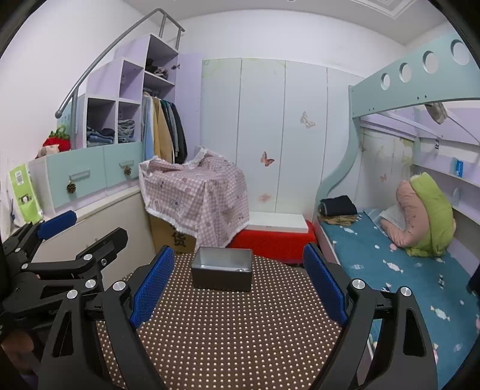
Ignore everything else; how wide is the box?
5.6 inches

